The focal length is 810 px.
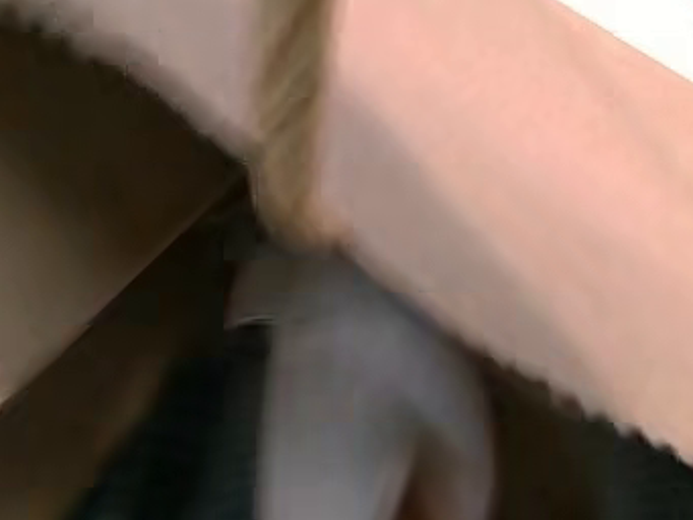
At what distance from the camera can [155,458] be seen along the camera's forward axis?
0.066 m

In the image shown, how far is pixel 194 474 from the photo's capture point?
0.066m

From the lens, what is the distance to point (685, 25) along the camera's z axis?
409mm

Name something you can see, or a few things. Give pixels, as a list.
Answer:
- white egg toy (354, 482)

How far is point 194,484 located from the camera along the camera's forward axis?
0.065 meters
